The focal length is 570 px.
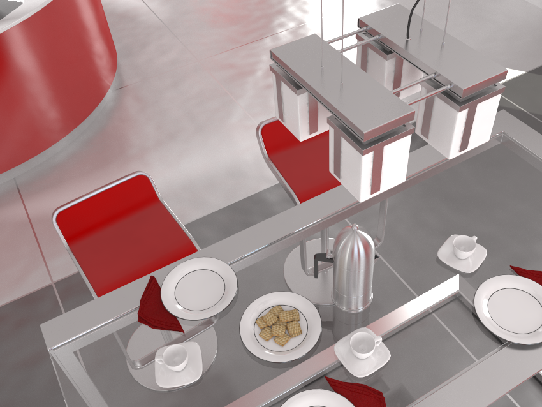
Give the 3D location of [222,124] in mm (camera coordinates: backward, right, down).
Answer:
(-3757, -322, -524)

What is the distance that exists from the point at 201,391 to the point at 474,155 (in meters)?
1.17

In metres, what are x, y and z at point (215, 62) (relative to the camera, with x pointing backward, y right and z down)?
(-4.30, -0.42, -1.07)

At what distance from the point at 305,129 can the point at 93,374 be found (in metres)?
0.84

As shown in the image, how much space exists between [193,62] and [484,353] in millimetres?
3448

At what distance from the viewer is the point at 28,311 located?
281cm

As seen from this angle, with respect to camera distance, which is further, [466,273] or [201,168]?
[201,168]

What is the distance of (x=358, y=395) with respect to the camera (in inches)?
52.4

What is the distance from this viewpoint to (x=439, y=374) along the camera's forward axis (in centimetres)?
135

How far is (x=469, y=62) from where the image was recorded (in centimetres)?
98

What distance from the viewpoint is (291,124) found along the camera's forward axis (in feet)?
3.65

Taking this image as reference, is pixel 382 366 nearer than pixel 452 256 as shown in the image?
Yes

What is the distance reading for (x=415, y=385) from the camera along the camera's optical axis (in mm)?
1338

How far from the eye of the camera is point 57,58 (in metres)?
3.40

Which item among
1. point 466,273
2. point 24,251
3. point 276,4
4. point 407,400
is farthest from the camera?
point 276,4

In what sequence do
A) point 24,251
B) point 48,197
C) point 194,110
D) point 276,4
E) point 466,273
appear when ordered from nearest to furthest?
point 466,273, point 24,251, point 48,197, point 194,110, point 276,4

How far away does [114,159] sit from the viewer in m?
3.58

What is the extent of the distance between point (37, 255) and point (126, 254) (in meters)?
1.27

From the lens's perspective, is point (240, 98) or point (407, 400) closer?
point (407, 400)

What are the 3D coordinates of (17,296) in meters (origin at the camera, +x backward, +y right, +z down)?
(-2.89, -1.28, 0.47)

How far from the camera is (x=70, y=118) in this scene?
11.9 ft

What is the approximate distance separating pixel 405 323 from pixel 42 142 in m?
2.78

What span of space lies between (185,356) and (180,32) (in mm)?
3739
